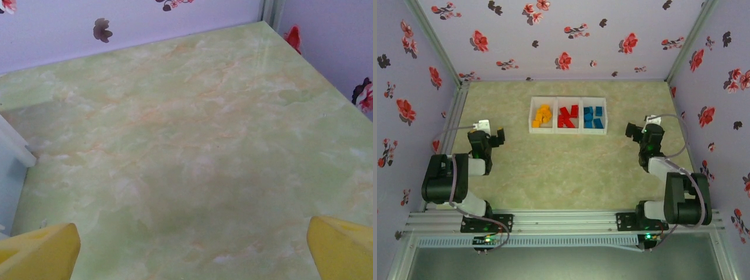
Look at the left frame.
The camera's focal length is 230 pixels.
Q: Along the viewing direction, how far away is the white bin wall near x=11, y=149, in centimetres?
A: 22.5 centimetres
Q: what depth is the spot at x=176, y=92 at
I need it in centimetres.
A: 31.6 centimetres
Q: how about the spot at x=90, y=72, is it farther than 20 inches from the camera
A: no
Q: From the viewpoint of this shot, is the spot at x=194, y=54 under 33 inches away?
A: yes
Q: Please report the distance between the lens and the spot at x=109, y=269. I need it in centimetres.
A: 18.3 centimetres
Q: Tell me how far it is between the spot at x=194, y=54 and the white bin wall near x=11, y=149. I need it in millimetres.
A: 279 millimetres
